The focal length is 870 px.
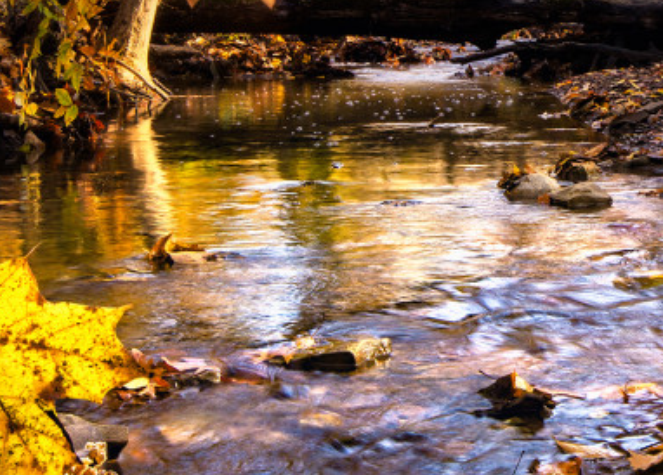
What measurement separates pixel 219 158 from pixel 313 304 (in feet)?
14.0

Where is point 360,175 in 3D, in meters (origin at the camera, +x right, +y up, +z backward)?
(0.22, 0.48, -6.77)

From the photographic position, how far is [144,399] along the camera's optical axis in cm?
269

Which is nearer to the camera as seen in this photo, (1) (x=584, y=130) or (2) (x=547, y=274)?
(2) (x=547, y=274)

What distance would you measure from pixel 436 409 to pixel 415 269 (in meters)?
1.54

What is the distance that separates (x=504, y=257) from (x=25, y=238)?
2.58 meters

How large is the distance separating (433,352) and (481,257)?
1303 millimetres

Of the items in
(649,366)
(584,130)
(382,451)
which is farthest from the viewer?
(584,130)

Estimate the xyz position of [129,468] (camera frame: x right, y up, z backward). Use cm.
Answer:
(-53, -61, -229)

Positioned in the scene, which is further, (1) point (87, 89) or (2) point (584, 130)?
(1) point (87, 89)

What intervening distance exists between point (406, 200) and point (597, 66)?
9.04 m

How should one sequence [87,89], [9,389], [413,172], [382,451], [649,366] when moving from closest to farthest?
[9,389] → [382,451] → [649,366] → [413,172] → [87,89]

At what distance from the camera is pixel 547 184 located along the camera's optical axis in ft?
18.7

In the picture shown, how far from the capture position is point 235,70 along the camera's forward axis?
1769cm

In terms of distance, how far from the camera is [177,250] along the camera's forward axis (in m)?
4.38

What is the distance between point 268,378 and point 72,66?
2.20m

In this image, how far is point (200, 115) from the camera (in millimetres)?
10705

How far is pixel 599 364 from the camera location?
2870 mm

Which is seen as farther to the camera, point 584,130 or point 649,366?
point 584,130

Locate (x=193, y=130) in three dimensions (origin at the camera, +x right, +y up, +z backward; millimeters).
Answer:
(-1493, 1155, -9292)

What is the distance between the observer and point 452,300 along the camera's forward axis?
3580 millimetres

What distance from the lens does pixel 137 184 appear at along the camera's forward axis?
6.40 meters

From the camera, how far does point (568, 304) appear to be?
349 centimetres
